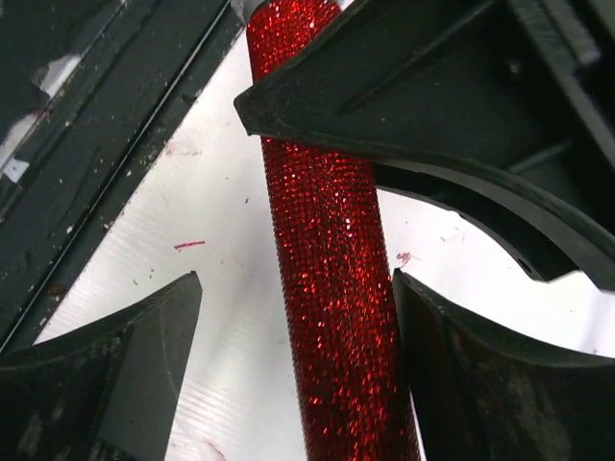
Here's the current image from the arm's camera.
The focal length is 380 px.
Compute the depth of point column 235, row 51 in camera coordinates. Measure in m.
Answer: about 0.327 meters
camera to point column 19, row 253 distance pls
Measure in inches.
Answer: about 10.4 inches
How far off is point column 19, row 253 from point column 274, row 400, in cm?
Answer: about 22.0 centimeters
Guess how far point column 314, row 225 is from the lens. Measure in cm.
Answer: about 11.1 centimeters
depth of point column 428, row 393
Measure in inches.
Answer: about 4.2 inches
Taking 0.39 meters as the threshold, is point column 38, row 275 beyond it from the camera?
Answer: no
